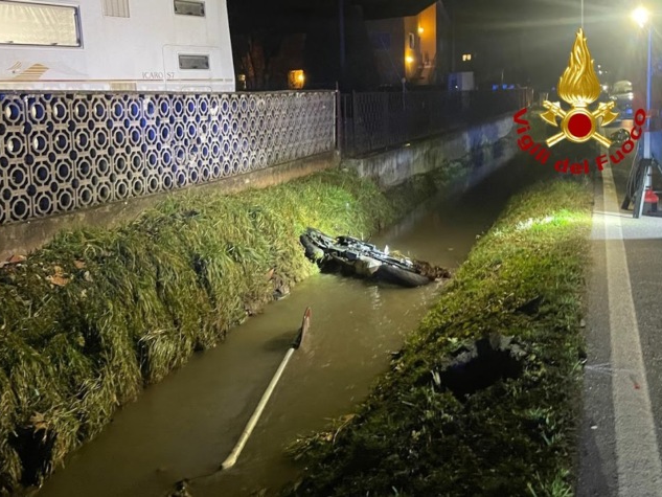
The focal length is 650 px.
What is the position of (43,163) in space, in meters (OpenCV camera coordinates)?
(-3.01, -0.89, 6.80)

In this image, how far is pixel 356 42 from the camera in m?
32.6

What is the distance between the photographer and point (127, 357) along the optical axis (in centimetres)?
594

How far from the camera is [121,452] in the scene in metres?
5.38

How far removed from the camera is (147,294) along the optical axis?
6447mm

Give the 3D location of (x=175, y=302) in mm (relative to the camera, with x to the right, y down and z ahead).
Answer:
(-1624, 567, 6788)

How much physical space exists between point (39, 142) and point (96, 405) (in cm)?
295

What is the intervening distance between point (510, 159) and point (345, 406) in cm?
2225

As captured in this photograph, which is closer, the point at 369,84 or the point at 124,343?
the point at 124,343

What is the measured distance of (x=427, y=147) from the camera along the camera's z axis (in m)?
18.8

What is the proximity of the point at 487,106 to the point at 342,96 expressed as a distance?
18.1 meters

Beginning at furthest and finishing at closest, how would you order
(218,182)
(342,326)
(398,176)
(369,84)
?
1. (369,84)
2. (398,176)
3. (218,182)
4. (342,326)

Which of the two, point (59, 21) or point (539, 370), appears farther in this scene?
point (59, 21)

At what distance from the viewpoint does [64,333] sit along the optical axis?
17.8 feet

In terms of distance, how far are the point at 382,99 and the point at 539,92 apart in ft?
138

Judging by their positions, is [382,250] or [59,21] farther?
[382,250]

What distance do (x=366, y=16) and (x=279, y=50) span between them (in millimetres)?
5282

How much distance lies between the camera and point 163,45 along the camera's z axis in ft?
33.9

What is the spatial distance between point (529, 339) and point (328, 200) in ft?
22.9

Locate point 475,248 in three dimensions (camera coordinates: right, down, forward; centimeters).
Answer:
(233, 0, 1054)

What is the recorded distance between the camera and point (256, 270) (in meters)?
8.53

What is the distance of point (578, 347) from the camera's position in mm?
4948

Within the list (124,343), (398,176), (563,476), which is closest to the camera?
(563,476)
